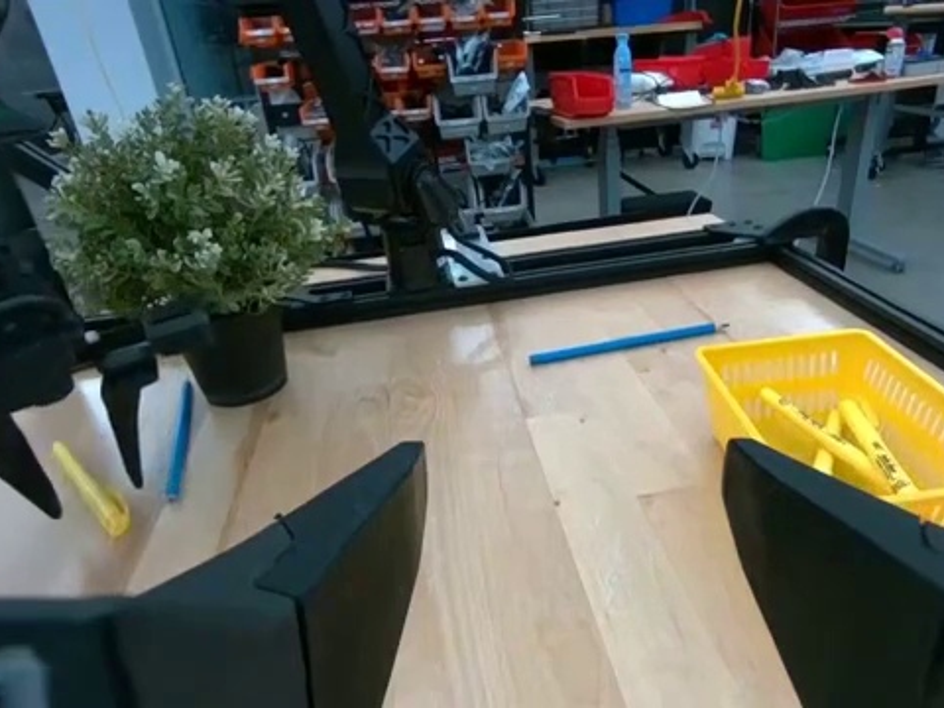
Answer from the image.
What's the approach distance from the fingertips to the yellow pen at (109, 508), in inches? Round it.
9
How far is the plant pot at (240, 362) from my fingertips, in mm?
418
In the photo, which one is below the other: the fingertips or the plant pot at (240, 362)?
the fingertips
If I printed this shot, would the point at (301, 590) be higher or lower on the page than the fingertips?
lower
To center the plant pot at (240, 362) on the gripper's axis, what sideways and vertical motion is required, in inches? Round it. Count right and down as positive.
-8, 5
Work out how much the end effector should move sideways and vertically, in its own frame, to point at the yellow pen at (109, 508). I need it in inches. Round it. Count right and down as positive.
-10, 7
